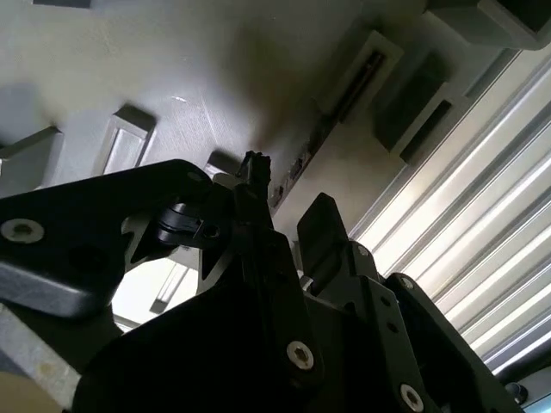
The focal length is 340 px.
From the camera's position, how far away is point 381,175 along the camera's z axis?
0.584ft

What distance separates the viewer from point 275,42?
0.480ft

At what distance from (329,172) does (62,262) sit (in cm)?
13.4

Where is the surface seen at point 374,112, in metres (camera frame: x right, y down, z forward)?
(0.048, -0.044, 0.161)

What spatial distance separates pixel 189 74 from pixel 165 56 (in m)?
0.012

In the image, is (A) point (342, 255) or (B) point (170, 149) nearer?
(A) point (342, 255)

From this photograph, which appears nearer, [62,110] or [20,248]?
[20,248]

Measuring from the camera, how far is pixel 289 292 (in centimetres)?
7.8

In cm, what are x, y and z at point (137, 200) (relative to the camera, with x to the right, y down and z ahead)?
(-3.5, -0.1, 8.6)

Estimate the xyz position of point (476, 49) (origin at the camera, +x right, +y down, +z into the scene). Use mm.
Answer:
(90, -69, 150)

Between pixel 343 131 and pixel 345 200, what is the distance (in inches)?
1.52

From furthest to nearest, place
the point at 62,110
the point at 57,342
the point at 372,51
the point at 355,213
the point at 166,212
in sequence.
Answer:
the point at 355,213
the point at 62,110
the point at 372,51
the point at 166,212
the point at 57,342

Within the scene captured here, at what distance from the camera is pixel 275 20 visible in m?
0.142

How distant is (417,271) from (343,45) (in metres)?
0.147

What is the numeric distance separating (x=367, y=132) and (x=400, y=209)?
55mm

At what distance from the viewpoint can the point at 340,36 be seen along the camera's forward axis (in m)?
0.146

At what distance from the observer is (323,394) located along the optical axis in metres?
0.063

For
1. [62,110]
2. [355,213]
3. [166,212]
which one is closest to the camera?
[166,212]

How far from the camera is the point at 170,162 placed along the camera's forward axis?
0.106 m

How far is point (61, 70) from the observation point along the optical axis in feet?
0.494

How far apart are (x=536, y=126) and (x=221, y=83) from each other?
16.0cm

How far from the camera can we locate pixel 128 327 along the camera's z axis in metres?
0.240

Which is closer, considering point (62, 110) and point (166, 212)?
point (166, 212)
